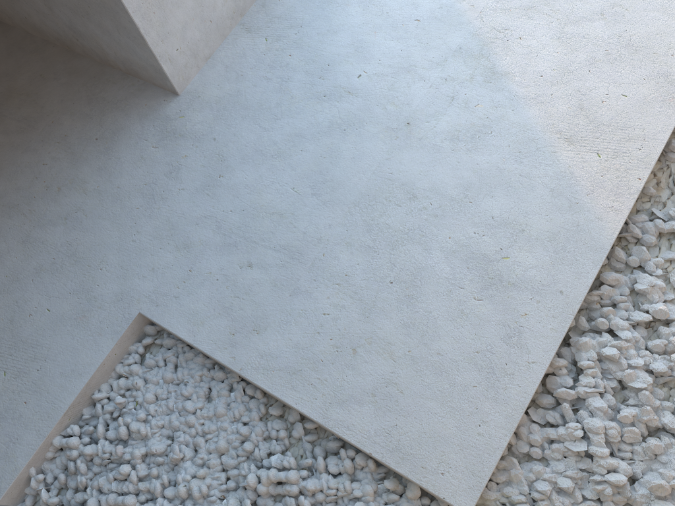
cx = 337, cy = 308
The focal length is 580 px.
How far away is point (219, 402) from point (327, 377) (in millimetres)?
370

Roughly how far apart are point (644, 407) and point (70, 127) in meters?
2.23

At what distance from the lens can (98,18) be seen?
6.76 feet

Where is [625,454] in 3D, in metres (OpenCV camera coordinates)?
(0.77, 0.39, 1.55)

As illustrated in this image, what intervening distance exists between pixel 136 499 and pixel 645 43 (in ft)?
7.18

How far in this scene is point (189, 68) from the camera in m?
2.23

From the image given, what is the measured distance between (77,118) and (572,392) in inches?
81.3

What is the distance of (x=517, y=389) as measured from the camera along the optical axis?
1.59 meters

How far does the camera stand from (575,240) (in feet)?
5.64

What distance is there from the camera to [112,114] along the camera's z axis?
2275 millimetres

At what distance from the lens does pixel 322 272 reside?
1.84 m

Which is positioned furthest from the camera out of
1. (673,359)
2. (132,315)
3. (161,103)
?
(161,103)

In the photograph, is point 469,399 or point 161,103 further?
point 161,103

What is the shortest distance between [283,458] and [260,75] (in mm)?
1425

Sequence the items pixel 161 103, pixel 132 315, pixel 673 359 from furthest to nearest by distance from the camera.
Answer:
pixel 161 103 → pixel 132 315 → pixel 673 359

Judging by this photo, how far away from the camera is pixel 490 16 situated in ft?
6.91

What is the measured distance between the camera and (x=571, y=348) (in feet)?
5.49

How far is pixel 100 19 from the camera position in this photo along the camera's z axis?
6.75 feet

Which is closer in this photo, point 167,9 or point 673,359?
point 673,359

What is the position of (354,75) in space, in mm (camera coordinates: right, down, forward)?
(64, -848, 2121)

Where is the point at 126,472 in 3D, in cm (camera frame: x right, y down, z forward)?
(-63, 49, 174)

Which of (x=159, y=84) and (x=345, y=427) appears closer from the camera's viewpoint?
(x=345, y=427)

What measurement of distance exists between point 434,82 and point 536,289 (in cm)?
85
